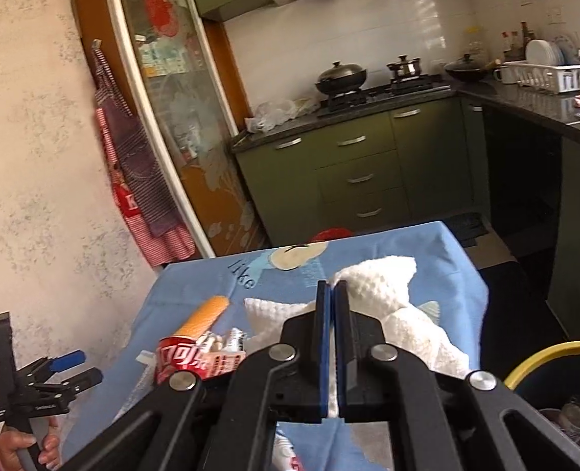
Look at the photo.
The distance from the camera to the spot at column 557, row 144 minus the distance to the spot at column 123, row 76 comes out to -0.414 metres.
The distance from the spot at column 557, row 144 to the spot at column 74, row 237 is 1.639 metres.
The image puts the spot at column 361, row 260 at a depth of 0.526 metres.
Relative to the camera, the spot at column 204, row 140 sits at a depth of 1.465 metres.
